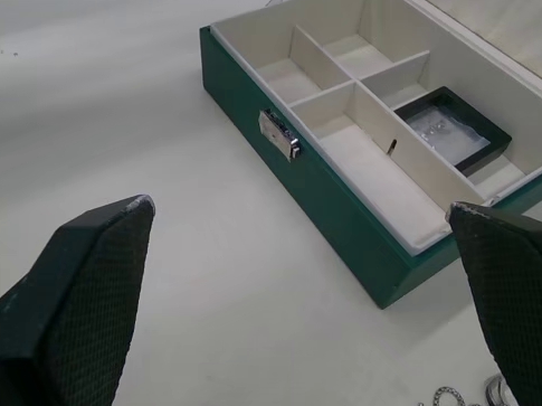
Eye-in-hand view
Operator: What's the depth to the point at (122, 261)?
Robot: 3.2 inches
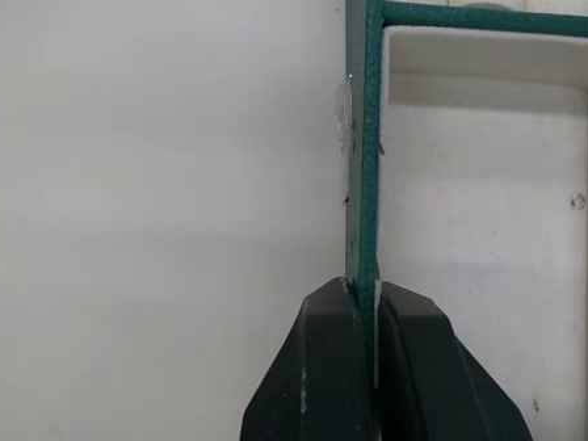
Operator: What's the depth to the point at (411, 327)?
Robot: 2.9 inches
